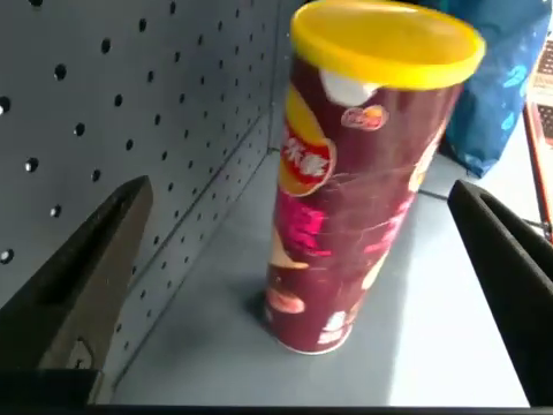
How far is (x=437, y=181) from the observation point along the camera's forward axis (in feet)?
1.185

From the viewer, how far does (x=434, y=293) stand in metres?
0.270

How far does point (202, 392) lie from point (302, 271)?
9.1cm

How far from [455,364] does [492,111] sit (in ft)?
0.735

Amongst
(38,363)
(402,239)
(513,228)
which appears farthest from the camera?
(402,239)

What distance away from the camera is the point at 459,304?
26.5cm

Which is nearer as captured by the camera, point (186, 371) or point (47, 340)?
point (47, 340)

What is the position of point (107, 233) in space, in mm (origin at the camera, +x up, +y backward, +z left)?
(-6, -91, 42)

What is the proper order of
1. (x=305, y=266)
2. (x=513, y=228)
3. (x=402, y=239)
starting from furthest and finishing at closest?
(x=402, y=239), (x=305, y=266), (x=513, y=228)

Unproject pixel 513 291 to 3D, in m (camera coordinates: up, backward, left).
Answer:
(-0.019, -0.088, -0.055)

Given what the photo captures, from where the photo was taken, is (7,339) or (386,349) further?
(386,349)

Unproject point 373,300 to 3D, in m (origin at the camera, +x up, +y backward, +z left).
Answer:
(-0.064, -0.260, -0.066)

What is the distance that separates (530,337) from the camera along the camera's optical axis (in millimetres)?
82

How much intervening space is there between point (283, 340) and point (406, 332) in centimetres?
8.2

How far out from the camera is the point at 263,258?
27.0 centimetres

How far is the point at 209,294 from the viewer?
0.242 m

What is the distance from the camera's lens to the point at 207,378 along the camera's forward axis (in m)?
0.207

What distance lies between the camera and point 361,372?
0.223 m

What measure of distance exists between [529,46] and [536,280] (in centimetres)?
31.1

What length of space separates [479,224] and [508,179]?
0.322 meters

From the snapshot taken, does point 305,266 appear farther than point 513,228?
Yes

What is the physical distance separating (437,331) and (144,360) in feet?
0.604

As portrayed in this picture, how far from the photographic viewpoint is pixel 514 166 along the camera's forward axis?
1.284 ft
